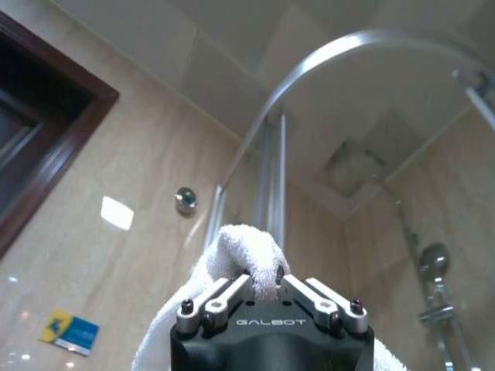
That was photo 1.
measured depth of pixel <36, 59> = 104 cm
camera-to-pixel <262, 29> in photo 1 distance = 118 cm
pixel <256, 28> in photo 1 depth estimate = 117 cm
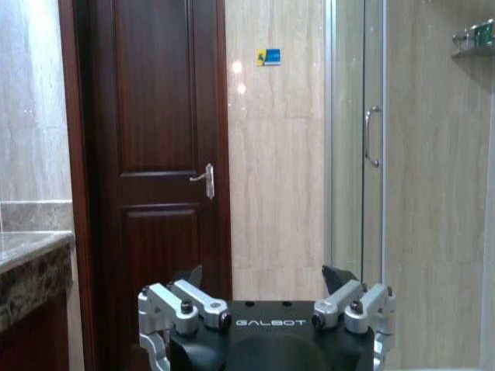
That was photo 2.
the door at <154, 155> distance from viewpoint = 140 cm
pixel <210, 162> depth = 140 cm
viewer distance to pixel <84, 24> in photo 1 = 123 cm
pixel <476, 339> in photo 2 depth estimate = 136 cm
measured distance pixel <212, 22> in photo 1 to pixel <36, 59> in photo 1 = 75 cm
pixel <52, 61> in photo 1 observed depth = 106 cm
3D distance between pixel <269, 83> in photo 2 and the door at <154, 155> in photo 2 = 70 cm
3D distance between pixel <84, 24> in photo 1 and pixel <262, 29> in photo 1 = 88 cm
